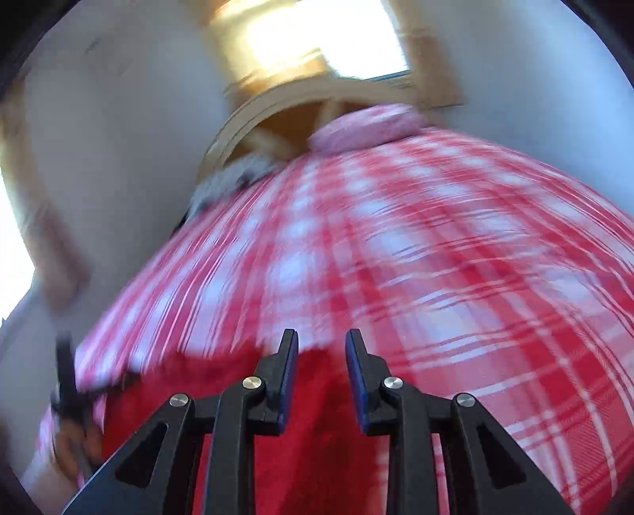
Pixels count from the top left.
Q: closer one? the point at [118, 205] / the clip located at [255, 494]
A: Not in this picture.
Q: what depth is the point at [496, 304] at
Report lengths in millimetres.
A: 196
